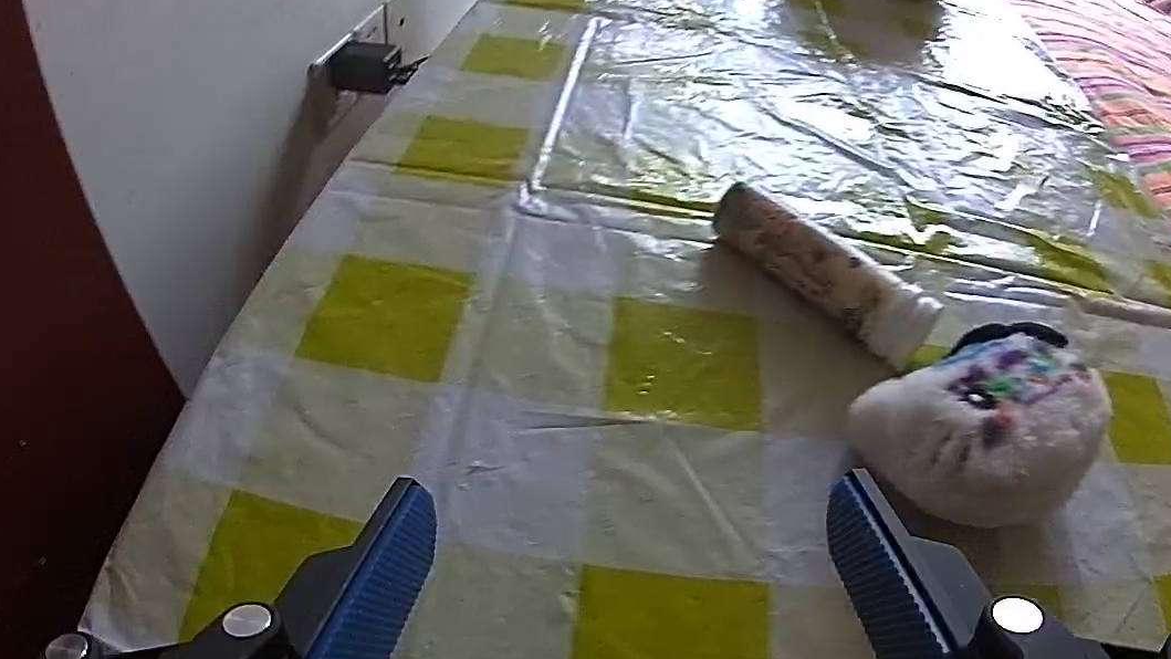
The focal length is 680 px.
The patterned tube should sit in the middle of the final image. Adding canvas is not allowed, only trimming: which side, left or right?
Answer: left
Which is safer from a crop that removes the top part of the photo, the patterned tube or the fluffy white pouch?
Answer: the fluffy white pouch
